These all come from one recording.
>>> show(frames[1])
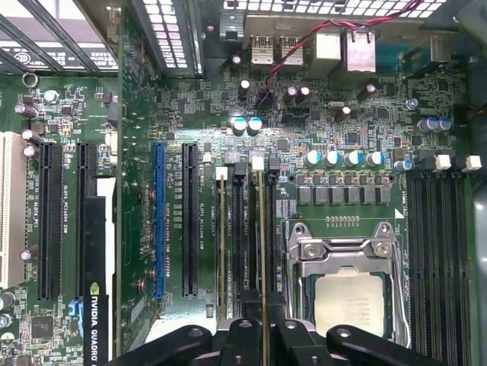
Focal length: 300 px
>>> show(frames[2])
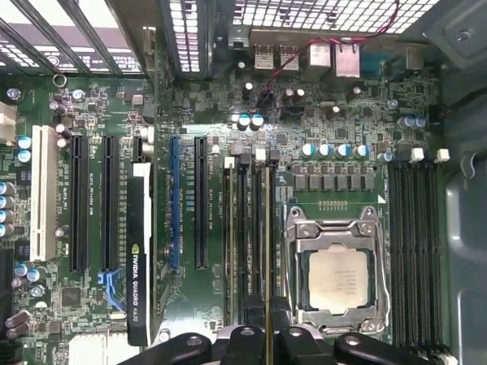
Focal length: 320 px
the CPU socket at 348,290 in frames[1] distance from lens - 7.2 inches
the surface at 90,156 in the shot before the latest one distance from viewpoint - 6.9 inches
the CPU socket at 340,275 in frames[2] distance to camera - 8.9 inches
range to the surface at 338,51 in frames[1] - 6.6 inches
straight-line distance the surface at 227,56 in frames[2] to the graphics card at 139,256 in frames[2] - 5.8 inches
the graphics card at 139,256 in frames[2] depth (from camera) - 6.0 inches
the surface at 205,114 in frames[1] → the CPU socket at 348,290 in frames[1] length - 5.5 inches
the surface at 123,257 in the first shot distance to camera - 4.6 inches
